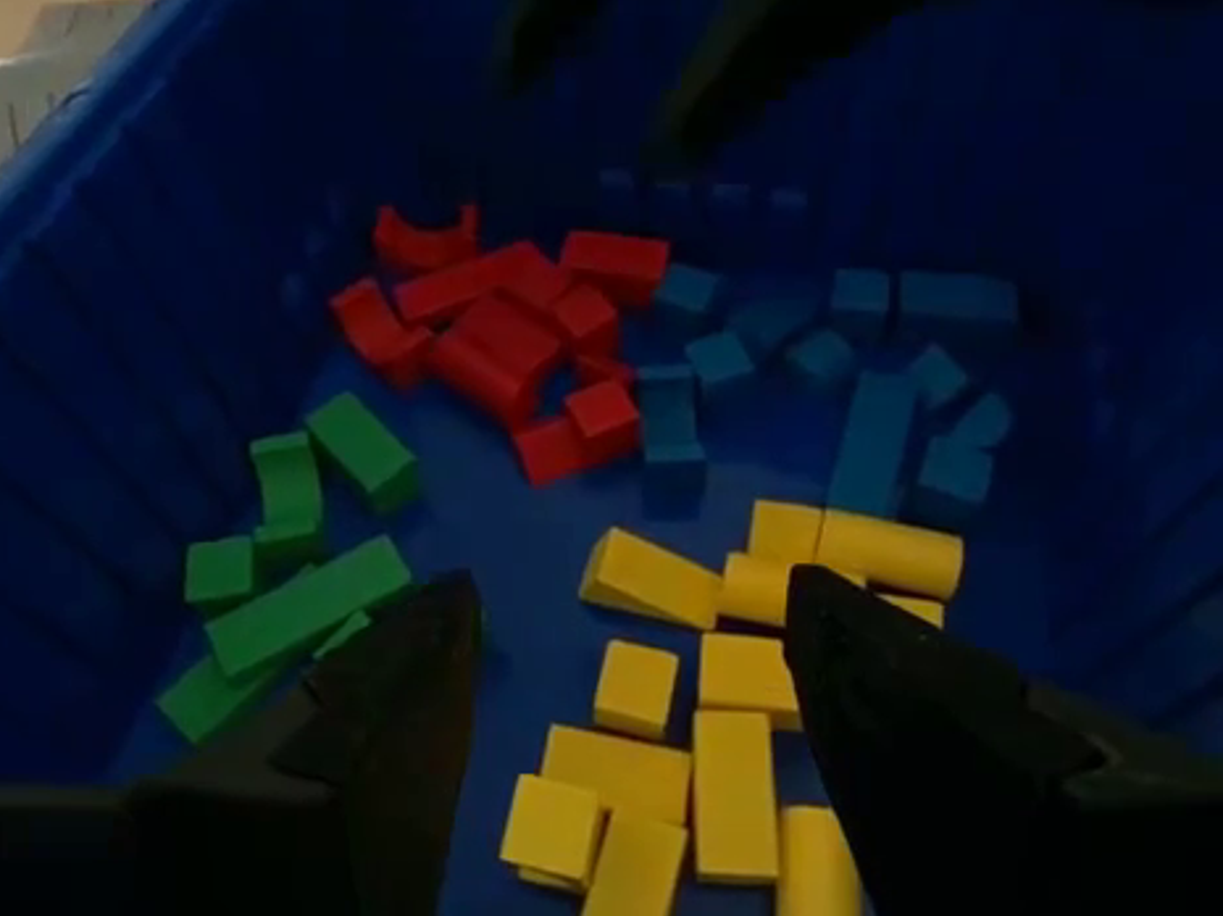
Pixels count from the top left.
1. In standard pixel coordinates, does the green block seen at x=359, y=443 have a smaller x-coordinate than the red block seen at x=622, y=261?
yes
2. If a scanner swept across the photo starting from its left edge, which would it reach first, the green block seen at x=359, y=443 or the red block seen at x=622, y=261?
the green block
